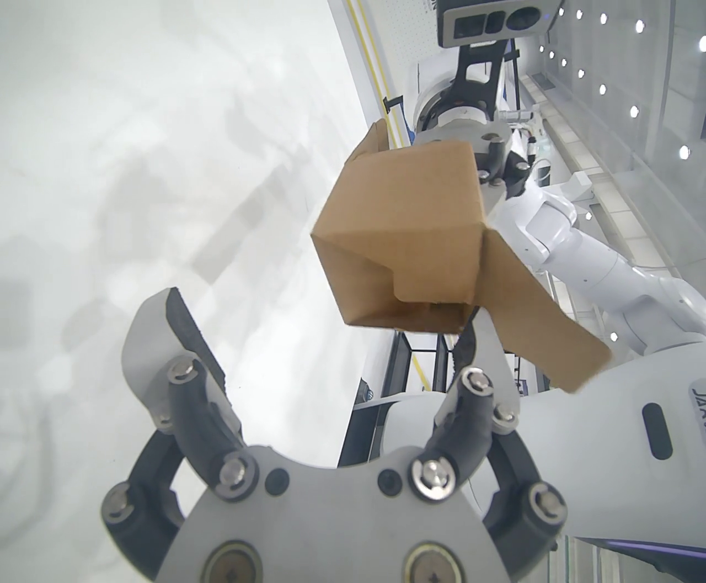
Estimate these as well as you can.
Q: which of the point at 587,139 and the point at 368,554 does the camera see from farther away
A: The point at 587,139.
Q: Which is at a greater distance from the camera, the point at 610,171 or the point at 405,407?
A: The point at 610,171.
Q: Tell me the depth offset from the point at 419,264 to the point at 284,367.
A: Around 182mm.
Q: The point at 335,326 is how far from the camera?
A: Around 413mm.
Q: Let me check the distance from the point at 284,367 to the point at 610,171.
A: Around 6782mm.
Q: How much is the distance from the point at 368,554 to the point at 587,139?
A: Around 7329mm.
